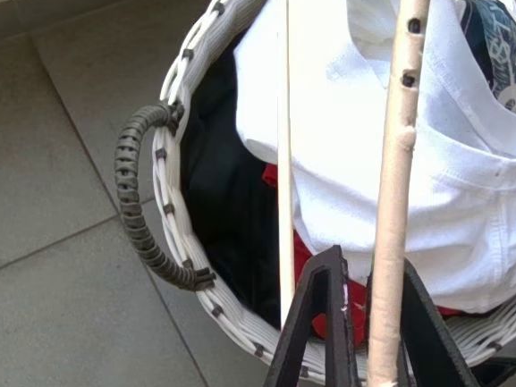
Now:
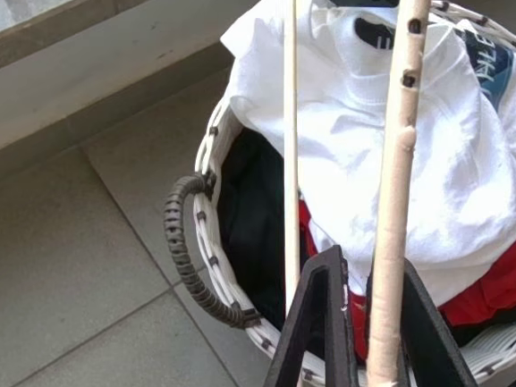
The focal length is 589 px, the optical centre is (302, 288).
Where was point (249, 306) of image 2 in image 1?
[203, 264]
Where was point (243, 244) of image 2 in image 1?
[205, 191]
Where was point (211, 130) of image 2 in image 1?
[185, 53]
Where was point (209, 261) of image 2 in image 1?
[164, 209]
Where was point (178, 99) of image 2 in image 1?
out of view
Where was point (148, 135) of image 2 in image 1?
[111, 36]
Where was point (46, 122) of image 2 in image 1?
out of view
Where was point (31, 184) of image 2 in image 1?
out of view
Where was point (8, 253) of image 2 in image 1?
out of view
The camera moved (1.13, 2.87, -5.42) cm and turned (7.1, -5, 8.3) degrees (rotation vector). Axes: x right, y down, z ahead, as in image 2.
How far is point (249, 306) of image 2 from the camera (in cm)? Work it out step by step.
Match in image 1: (203, 264)
Lens distortion: small
Without the rotation = (203, 264) rotated by (-7.1, 5, -8.3) degrees = (258, 348)
Disparity in y = 348 - 306 = 42 px
Pixels from centre = 348 - 288 = 60 px
Depth = (focal length * move down - pixels from centre * move ahead) / disparity = (589 * 2.87 - 60 * (-5.42)) / 42 = (1690.43 - (-325.2)) / 42 = 2015.63 / 42 = 48.0 cm
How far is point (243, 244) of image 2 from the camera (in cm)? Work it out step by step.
Match in image 1: (205, 191)
Lens distortion: small
Without the rotation = (205, 191) rotated by (-7.1, 5, -8.3) degrees = (250, 276)
Disparity in y = 276 - 244 = 32 px
Pixels from centre = 276 - 288 = -12 px
Depth = (focal length * move down - pixels from centre * move ahead) / disparity = (589 * 2.87 - (-12) * (-5.42)) / 32 = (1690.43 - 65.04) / 32 = 1625.39 / 32 = 50.8 cm
